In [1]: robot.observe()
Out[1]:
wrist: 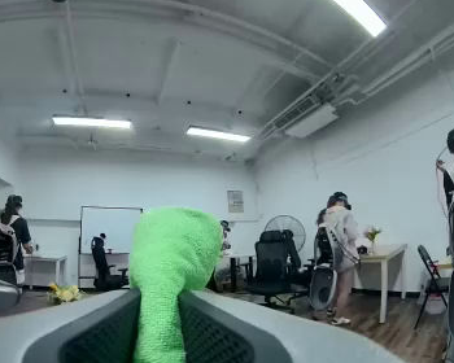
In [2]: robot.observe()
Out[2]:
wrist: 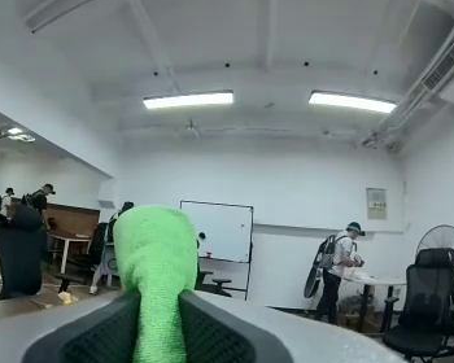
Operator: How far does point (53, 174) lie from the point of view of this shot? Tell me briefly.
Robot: The camera is separated from point (53, 174) by 11.8 feet.
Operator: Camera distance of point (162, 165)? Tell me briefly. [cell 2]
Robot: The z-distance from the camera to point (162, 165) is 11.8 feet.
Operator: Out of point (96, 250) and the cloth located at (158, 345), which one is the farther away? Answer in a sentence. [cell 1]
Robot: From the camera's viewpoint, the farther of point (96, 250) and the cloth located at (158, 345) is point (96, 250).
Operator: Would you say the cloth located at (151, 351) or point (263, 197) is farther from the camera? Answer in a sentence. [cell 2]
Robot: As for the cloth located at (151, 351) and point (263, 197), the farther away is point (263, 197).
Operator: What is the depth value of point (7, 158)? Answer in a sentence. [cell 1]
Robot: From where the picture was taken, point (7, 158) is about 6.5 feet away.
